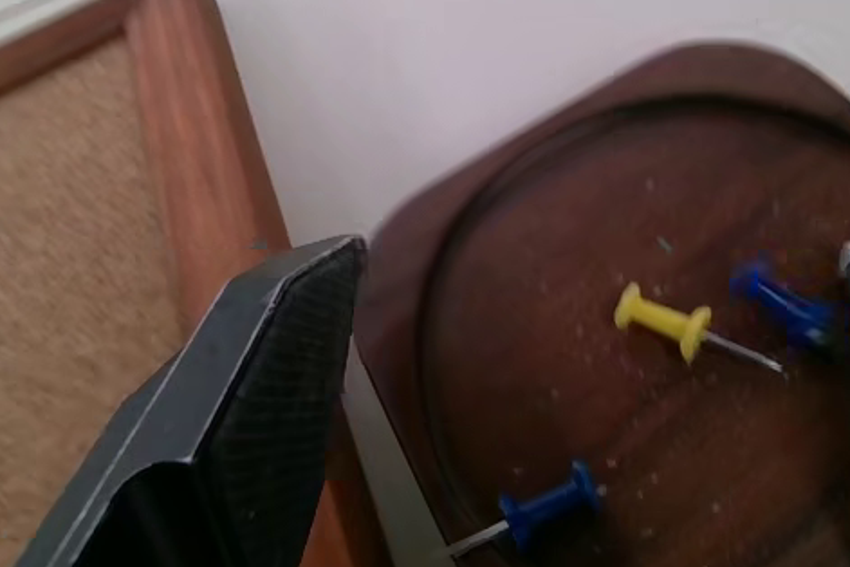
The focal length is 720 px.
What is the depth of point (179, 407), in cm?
6.1
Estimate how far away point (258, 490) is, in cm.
6.5
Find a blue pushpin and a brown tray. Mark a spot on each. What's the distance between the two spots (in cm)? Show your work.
Blue pushpin: at (572, 495), depth ≈ 10.8 cm
Brown tray: at (760, 522), depth ≈ 10.3 cm
Gap across the image ≈ 2.7 cm
Depth gap = 10.8 - 10.3 = 0.5 cm
Total distance = sqrt(gap across the image^2 + depth gap^2) = sqrt(2.7^2 + 0.5^2) = 2.7 cm
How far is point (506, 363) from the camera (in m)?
0.12
